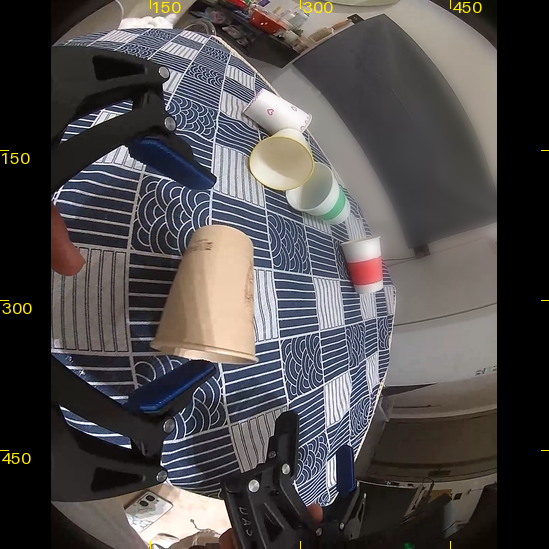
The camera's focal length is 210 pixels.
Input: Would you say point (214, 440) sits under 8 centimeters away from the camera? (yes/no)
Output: No
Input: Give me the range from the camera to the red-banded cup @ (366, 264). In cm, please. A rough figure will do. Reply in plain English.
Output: Estimated at 32 centimeters.
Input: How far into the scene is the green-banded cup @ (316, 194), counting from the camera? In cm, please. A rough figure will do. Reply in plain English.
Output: About 26 centimeters.
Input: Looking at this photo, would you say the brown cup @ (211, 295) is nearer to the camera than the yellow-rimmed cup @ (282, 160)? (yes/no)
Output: Yes
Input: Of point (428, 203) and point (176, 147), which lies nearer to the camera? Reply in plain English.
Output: The closer one is point (176, 147).
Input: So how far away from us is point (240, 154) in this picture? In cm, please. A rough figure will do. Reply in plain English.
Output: Its depth is about 23 centimeters.
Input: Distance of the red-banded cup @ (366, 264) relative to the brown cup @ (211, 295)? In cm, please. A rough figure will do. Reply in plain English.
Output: Somewhere around 28 centimeters.
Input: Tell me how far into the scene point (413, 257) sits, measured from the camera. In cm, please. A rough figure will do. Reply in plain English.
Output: Estimated at 99 centimeters.
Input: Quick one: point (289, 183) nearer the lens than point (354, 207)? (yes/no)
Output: Yes
